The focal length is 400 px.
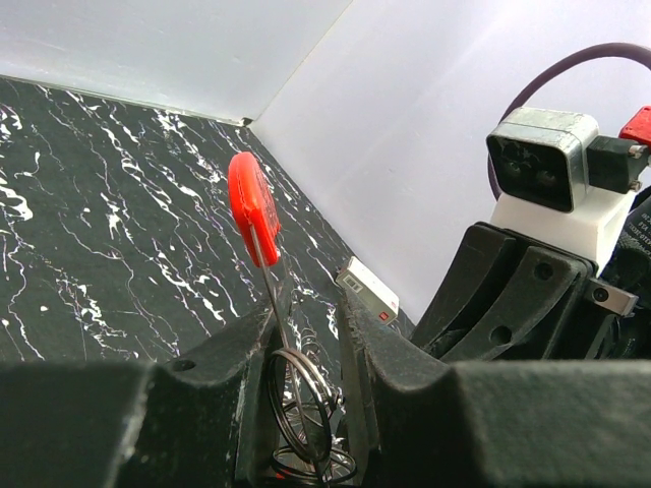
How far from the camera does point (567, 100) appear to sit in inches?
24.79

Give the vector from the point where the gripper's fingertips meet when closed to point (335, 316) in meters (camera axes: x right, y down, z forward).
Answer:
(0.026, 0.082, 0.427)

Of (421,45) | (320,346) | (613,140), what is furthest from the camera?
(421,45)

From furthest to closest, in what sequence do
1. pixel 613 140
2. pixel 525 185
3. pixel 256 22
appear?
pixel 256 22
pixel 525 185
pixel 613 140

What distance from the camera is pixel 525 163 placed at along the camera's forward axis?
18.4 cm

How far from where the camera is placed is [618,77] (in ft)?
1.955

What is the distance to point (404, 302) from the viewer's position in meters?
0.787

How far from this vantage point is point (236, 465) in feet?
0.229

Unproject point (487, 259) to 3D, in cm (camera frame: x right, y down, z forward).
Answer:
(8.1, 0.6, 19.0)

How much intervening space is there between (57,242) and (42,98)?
223 millimetres

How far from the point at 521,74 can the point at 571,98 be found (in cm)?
8.7

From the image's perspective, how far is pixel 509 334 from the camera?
0.566ft

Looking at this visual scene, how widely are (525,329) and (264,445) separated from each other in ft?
0.402

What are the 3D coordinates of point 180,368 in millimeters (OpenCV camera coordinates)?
(-26, 23, 75)

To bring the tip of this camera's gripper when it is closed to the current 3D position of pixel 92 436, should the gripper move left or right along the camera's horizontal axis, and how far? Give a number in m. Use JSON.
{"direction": "left", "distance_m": 0.016}

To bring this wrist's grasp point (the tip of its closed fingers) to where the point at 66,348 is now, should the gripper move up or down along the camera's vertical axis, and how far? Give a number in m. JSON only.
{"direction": "down", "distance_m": 0.055}

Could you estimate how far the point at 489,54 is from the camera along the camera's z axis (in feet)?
2.209

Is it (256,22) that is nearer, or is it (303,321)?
(303,321)

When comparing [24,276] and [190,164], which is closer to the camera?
[24,276]

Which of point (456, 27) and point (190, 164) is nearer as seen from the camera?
point (190, 164)

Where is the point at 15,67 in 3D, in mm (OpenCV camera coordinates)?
(-347, -206, 452)

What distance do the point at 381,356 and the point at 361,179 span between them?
2.431 ft

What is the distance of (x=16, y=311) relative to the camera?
0.917ft

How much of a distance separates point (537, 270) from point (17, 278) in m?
0.344

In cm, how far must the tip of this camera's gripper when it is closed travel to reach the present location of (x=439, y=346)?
7.3

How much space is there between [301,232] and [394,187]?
0.715 ft

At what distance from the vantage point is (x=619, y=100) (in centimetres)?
60.0
